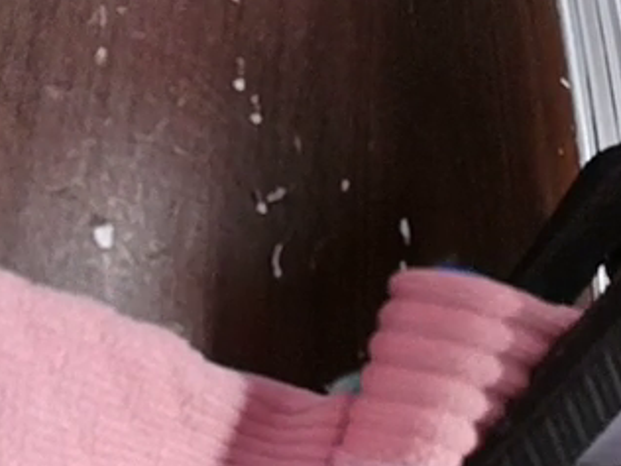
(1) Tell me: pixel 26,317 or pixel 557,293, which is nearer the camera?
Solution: pixel 26,317
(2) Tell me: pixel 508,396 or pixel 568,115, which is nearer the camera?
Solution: pixel 508,396
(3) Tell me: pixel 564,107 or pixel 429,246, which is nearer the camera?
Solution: pixel 429,246
